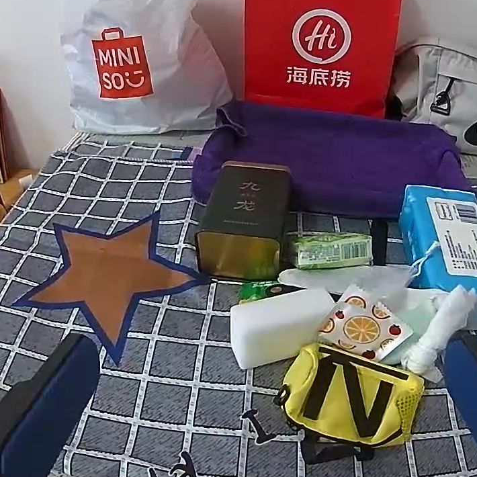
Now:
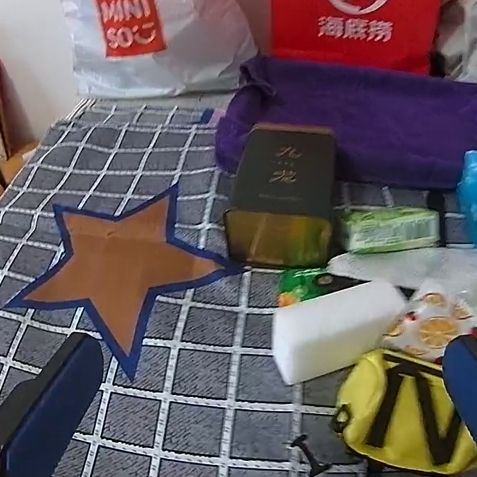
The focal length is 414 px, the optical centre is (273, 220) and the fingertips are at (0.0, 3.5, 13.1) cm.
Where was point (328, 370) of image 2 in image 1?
[275, 359]
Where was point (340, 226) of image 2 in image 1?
[290, 246]
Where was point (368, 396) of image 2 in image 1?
[303, 377]
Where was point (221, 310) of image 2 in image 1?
[191, 312]
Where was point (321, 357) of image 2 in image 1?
[268, 347]
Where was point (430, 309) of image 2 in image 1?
[354, 309]
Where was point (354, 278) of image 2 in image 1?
[297, 287]
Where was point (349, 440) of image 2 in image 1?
[288, 411]
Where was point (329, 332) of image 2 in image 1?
[274, 327]
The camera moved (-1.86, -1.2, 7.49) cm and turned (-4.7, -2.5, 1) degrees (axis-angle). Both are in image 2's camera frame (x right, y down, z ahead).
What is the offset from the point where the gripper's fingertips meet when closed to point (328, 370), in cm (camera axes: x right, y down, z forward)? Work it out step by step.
In image 1: (275, 359)
Lens distortion: small
Corrected for the turn = (275, 359) rotated by (4.7, 2.5, -1) degrees = (295, 322)
Disparity in y = 322 − 370 = -48 px
Pixels from centre = 322 − 220 = 102 px
Depth = (focal length × move down − pixels from centre × move ahead) / disparity = (414 × (-1.2) − 102 × 7.49) / (-48) = (-496.8 − 763.98) / (-48) = -1260.78 / (-48) = 26.3 cm
Right of the camera ≈ 3.7 cm
Down from the camera ≈ 10.0 cm
Offset = (right, down, depth) − fingertips = (3.7, 10.0, 26.3) − (0.0, 3.5, 13.1) = (3.7, 6.5, 13.2) cm
Between the fingers? no
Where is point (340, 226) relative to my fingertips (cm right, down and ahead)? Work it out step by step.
In image 1: (290, 246)
Lens distortion: small
Corrected for the turn = (290, 246) rotated by (4.7, 2.5, -1) degrees = (308, 212)
Disparity in x = 308 − 340 = -32 px
Pixels from centre = 308 − 273 = 35 px
Depth = (focal length × move right − pixels from centre × move ahead) / disparity = (414 × (-1.86) − 35 × 7.49) / (-32) = (-770.04 − 262.15) / (-32) = -1032.19 / (-32) = 32.3 cm
Right of the camera = (x − centre x) × depth / focal length = (340 − 273) × 32.3 / 414 = 5.2 cm
Down from the camera = (y − centre y) × depth / focal length = (226 − 220) × 32.3 / 414 = 0.5 cm
Offset = (right, down, depth) − fingertips = (5.2, 0.5, 32.3) − (0.0, 3.5, 13.1) = (5.2, -3.0, 19.2) cm
Between the fingers? no
